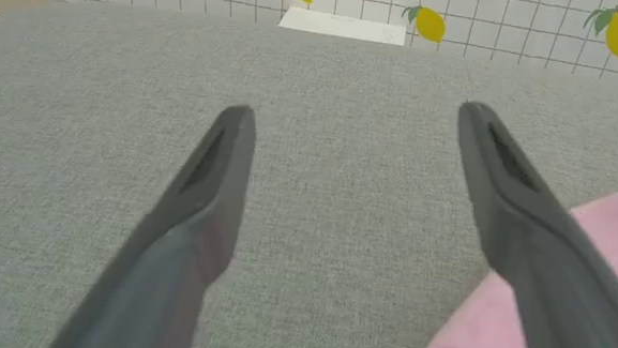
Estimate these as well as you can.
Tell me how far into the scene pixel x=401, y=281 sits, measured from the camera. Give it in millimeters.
~236 mm
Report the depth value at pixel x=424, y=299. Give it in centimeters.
~23.0 cm
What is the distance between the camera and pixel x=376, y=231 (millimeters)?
~255 mm
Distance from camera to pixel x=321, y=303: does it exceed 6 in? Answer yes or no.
Yes
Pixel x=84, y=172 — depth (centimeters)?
~27.6 cm
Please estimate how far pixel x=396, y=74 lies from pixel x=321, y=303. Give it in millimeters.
~200 mm
